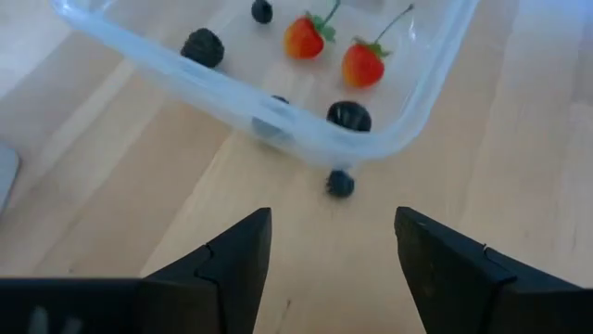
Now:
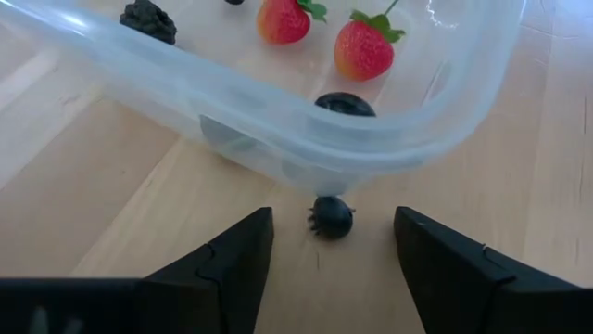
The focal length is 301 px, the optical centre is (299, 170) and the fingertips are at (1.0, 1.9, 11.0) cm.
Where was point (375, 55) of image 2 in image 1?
[371, 71]
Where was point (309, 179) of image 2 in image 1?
[326, 159]
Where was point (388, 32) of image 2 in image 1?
[380, 54]
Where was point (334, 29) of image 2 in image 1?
[341, 47]
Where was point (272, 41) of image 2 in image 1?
[295, 56]
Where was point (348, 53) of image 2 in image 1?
[352, 69]
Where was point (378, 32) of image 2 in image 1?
[373, 55]
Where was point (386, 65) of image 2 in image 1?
[379, 77]
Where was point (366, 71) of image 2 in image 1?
[364, 82]
